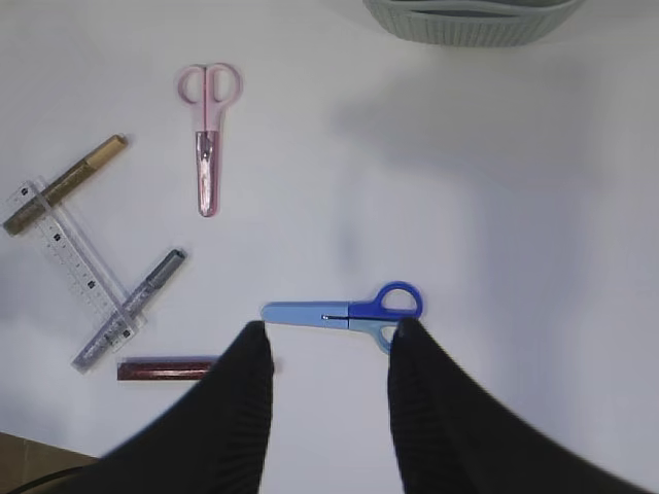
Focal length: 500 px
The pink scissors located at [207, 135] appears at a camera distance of 41 centimeters.
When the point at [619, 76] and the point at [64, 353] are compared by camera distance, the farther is the point at [64, 353].
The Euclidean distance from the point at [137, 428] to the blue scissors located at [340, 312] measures 20 centimeters.
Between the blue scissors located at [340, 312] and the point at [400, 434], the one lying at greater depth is the blue scissors located at [340, 312].
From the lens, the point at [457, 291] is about 37 centimeters away.
